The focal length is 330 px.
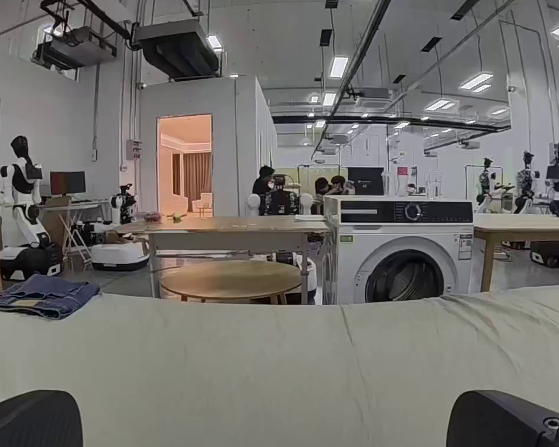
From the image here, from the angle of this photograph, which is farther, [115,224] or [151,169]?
[151,169]

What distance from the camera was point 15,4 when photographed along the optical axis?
3776 millimetres

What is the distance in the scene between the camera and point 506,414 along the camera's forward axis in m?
0.07

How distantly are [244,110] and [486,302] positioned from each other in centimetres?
599.0

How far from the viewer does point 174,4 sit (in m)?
6.11

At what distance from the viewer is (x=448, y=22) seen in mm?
6797

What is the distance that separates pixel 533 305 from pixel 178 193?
22.113ft

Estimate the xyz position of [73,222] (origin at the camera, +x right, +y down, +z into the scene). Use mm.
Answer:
(-2763, -24, 3926)

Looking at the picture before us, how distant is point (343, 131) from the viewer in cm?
778.2

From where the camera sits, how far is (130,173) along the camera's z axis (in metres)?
5.87

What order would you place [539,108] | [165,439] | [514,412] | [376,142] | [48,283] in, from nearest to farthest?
[514,412], [165,439], [48,283], [539,108], [376,142]

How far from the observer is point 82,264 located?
3.73 metres

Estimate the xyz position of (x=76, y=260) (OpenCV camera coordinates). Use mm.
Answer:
(-2671, 483, 3845)

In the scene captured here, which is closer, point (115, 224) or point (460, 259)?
point (460, 259)

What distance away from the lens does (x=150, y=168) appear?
6.21 metres

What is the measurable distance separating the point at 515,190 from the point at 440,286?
16.265 feet

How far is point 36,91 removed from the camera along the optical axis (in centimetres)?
412.7

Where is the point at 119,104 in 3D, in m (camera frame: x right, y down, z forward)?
(-2.899, -2.210, 5.409)

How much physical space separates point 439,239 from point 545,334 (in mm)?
715

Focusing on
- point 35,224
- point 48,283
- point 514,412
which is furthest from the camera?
point 35,224

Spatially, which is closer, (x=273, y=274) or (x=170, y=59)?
(x=273, y=274)

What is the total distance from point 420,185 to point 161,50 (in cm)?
612.4

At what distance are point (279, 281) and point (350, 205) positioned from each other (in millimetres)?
582
